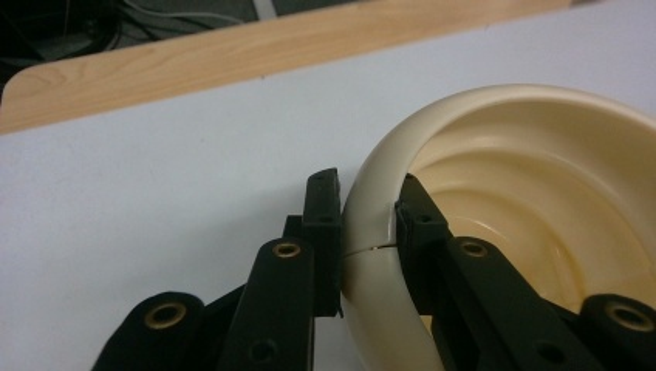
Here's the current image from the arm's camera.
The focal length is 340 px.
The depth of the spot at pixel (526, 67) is 26.5 centimetres.
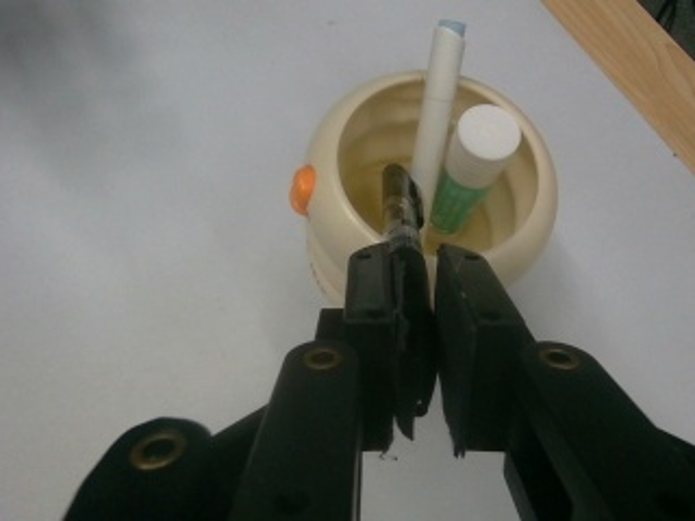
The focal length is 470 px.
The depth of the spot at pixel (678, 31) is 117.9 centimetres.
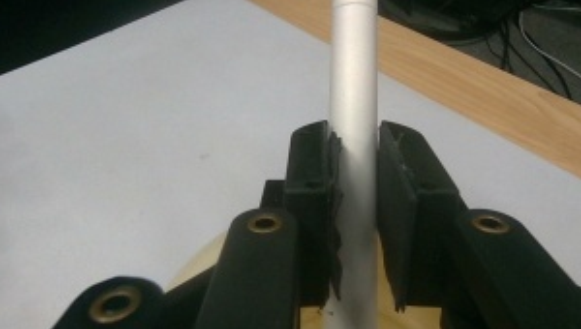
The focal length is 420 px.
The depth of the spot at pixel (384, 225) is 9.0 centimetres.
